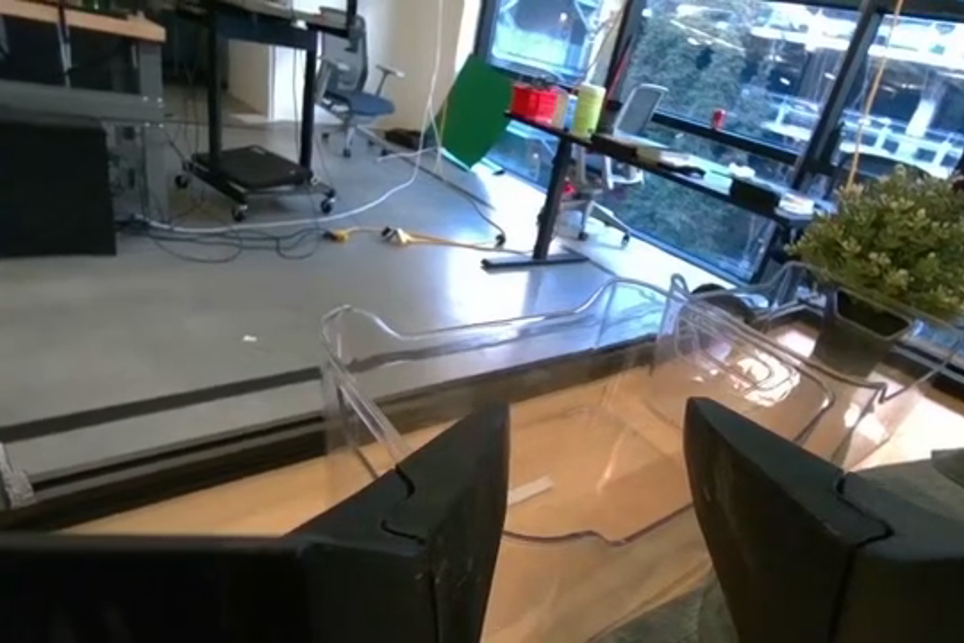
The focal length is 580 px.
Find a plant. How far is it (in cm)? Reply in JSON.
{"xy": [914, 250], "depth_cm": 57.2}
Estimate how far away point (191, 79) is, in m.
3.48
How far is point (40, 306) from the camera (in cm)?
185.0
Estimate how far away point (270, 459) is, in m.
0.33
